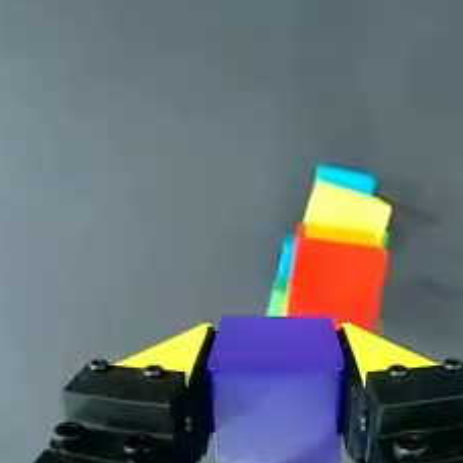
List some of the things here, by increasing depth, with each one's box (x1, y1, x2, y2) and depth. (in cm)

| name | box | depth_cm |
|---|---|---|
| yellow block | [118, 323, 211, 378] | 8.4 |
| yellow block | [341, 323, 437, 382] | 8.4 |
| red block | [288, 225, 388, 331] | 13.4 |
| yellow block | [303, 181, 392, 246] | 16.4 |
| blue block | [315, 164, 376, 195] | 24.5 |

